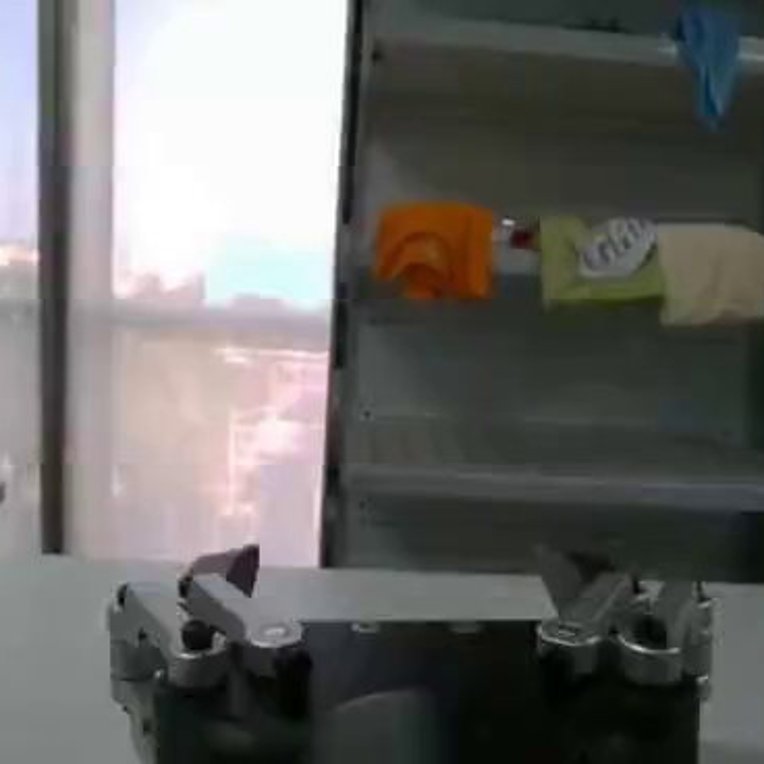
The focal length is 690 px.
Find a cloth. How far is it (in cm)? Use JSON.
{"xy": [434, 237], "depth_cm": 104.2}
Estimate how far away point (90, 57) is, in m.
1.582
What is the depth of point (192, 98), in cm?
158.8
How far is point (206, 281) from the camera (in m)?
1.640
